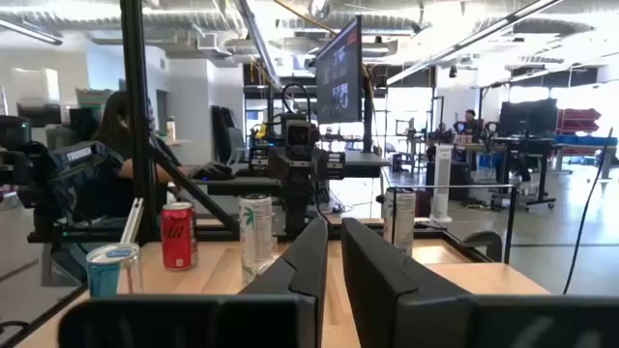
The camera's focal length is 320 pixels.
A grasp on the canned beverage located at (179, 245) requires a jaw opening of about 59 millimetres.
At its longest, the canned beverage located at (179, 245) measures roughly 129 millimetres.
